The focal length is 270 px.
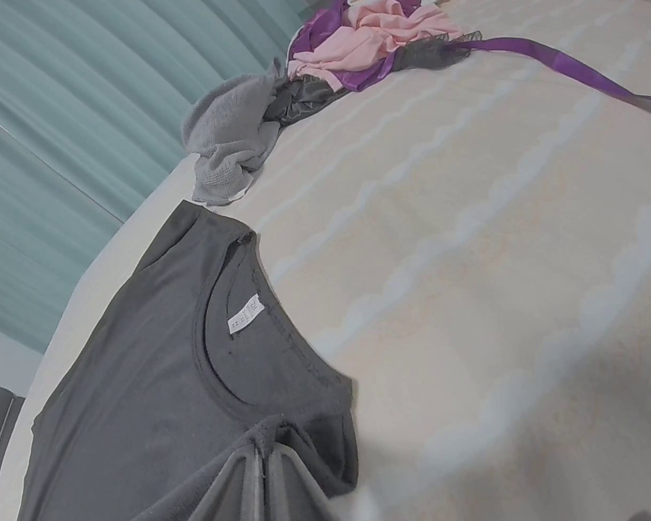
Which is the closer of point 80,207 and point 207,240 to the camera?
point 207,240

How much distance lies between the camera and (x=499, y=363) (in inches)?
3.82

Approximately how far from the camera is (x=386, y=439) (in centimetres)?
9.7

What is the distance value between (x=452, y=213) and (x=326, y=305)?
9.0cm

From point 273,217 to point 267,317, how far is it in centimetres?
12.1

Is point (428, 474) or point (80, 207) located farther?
point (80, 207)

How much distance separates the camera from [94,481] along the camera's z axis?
0.134 meters

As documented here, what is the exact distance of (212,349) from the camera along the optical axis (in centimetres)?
17.0

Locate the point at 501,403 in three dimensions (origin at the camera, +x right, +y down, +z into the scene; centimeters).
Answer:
(6.8, 4.8, 8.7)

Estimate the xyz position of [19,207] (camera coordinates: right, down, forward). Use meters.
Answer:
(-1.812, -0.436, 1.019)

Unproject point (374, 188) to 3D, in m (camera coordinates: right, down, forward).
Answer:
(0.037, -0.053, 0.209)

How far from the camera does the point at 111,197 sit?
50.71 inches

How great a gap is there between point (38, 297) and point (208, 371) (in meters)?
2.342

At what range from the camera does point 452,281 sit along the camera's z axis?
131 mm

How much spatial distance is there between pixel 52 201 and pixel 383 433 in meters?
1.970

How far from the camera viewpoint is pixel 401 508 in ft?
0.250

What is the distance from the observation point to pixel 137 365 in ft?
0.678

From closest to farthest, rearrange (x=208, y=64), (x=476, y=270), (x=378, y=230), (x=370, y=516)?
(x=370, y=516) < (x=476, y=270) < (x=378, y=230) < (x=208, y=64)

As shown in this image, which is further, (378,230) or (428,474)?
(378,230)

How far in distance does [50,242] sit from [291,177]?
1932 millimetres

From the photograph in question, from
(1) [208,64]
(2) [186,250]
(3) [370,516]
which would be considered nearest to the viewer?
(3) [370,516]

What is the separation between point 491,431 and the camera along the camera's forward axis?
0.082 metres

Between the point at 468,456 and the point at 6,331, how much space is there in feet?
9.847
